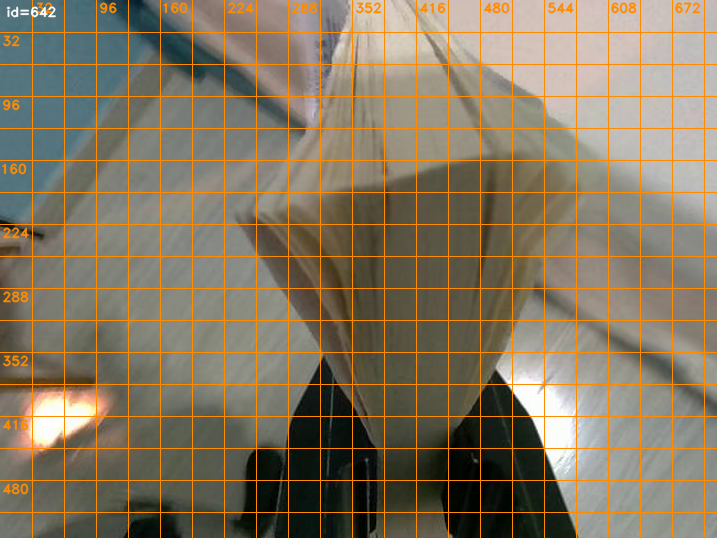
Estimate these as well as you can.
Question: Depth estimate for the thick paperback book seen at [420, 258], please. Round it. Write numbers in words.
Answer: six centimetres

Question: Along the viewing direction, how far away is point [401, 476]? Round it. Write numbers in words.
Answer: seven centimetres

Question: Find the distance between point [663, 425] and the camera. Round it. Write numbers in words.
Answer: sixty centimetres

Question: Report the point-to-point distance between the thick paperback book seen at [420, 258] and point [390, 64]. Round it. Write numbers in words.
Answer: four centimetres

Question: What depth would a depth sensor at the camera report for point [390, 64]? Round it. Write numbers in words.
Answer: seven centimetres

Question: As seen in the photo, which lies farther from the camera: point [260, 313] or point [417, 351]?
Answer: point [260, 313]

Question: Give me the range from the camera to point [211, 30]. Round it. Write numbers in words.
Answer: forty-one centimetres

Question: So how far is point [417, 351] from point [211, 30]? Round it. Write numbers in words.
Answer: forty-four centimetres

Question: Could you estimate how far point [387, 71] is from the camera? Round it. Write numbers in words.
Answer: seven centimetres

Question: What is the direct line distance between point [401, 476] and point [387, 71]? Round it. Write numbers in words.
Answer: seven centimetres

